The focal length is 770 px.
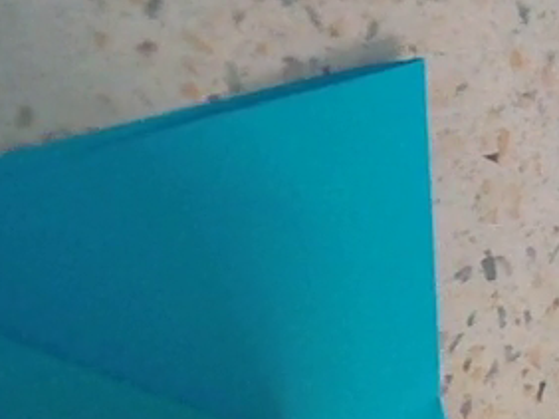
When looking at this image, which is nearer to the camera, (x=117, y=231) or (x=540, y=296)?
(x=117, y=231)

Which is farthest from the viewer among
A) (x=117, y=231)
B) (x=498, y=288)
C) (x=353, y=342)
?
(x=498, y=288)

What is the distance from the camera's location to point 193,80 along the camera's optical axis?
3.04 inches

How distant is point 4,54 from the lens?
0.065 metres

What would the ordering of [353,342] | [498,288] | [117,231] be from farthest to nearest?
[498,288] → [353,342] → [117,231]

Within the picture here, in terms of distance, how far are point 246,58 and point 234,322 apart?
1.09 inches

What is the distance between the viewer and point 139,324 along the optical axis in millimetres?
75

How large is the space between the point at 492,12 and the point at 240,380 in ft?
0.197

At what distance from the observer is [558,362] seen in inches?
5.11

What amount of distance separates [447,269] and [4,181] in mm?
63

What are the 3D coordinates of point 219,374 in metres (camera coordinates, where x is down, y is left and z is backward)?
(0.017, 0.006, -0.082)

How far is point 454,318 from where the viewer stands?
0.110 metres

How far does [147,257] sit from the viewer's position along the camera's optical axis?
7.4 centimetres

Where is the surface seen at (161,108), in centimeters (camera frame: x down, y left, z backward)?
(-1.0, 1.1, -7.5)

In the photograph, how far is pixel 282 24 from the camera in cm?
8.3

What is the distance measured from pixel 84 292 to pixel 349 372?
0.037m

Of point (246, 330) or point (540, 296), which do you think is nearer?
point (246, 330)

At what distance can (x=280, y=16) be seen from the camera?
83 mm

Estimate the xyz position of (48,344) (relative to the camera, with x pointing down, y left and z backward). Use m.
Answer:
(0.012, 0.021, -0.070)

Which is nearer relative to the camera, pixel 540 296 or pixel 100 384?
pixel 100 384

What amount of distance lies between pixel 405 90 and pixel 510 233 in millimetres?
35

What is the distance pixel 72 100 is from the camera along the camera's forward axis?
0.070 metres
